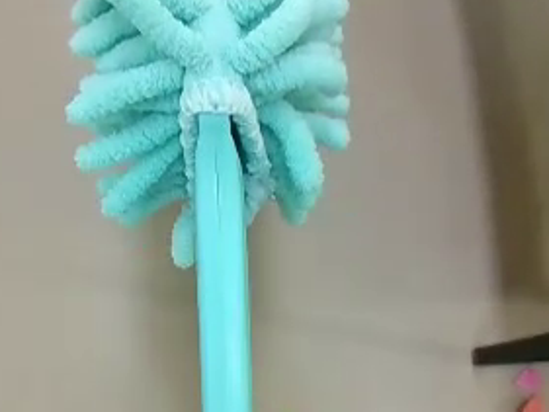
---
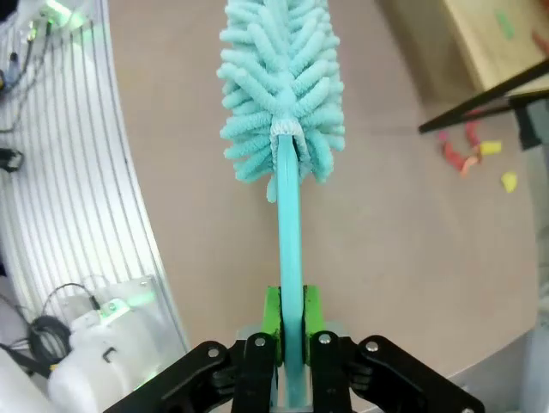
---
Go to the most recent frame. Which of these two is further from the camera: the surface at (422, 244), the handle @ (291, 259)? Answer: The surface at (422, 244).
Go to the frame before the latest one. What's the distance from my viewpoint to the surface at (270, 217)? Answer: 0.422 meters.
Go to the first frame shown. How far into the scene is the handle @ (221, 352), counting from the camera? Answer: 0.124 meters.
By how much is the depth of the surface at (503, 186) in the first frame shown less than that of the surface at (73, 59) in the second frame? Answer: 0.081 meters.
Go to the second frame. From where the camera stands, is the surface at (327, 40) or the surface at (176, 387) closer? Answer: The surface at (176, 387).
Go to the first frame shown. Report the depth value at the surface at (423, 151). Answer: 0.445 meters.
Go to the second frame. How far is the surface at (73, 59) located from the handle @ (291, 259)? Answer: 0.705 meters.
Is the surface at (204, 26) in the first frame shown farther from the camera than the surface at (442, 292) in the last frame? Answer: No.
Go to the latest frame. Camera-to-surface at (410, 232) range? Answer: 0.399 meters.
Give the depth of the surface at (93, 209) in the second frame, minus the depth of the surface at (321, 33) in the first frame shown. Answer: 0.398 meters.
